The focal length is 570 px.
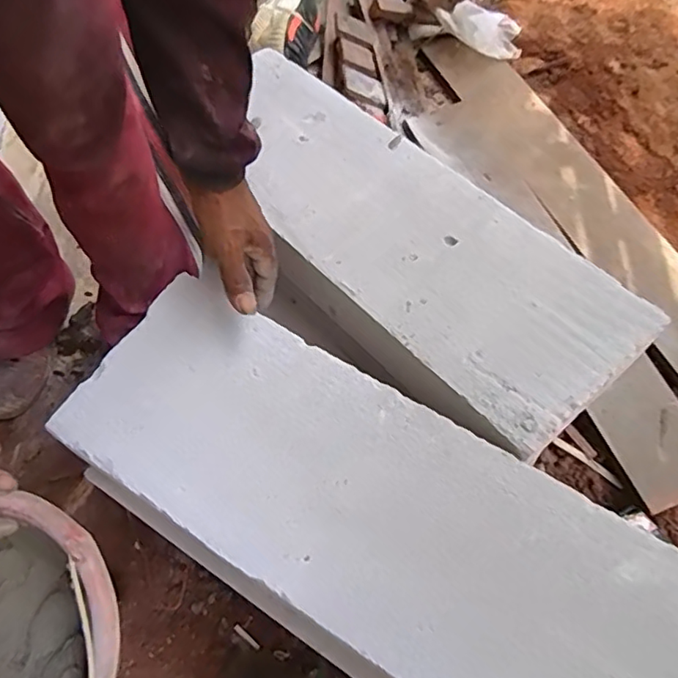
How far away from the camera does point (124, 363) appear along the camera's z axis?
0.519 meters

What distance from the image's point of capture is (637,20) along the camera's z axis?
1338mm

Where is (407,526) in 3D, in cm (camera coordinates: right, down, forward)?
(5.4, 15.5, 47.1)

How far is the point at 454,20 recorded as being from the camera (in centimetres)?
116.0

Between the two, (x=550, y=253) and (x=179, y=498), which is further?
(x=550, y=253)

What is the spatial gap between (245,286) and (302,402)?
115mm

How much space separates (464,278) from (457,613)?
311 millimetres

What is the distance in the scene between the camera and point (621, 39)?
51.35 inches

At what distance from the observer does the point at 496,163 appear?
103.0 cm

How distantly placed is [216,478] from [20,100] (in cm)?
34.7

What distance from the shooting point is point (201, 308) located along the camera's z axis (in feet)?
1.805

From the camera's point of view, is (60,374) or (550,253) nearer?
(550,253)

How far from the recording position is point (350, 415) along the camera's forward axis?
50.9 cm

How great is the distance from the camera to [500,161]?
103.2 cm

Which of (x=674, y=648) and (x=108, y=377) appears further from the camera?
(x=108, y=377)

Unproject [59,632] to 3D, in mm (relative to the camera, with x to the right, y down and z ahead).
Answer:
(-297, 311, 562)

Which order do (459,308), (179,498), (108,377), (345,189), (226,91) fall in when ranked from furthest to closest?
(345,189) → (459,308) → (108,377) → (179,498) → (226,91)

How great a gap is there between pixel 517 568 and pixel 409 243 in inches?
12.87

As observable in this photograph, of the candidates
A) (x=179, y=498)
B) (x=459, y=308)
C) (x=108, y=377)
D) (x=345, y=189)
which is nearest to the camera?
(x=179, y=498)

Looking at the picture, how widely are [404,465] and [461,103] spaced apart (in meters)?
0.871

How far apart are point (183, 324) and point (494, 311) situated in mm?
299

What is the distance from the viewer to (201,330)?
21.26 inches

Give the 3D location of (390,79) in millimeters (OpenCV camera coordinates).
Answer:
(88, -480, 1117)
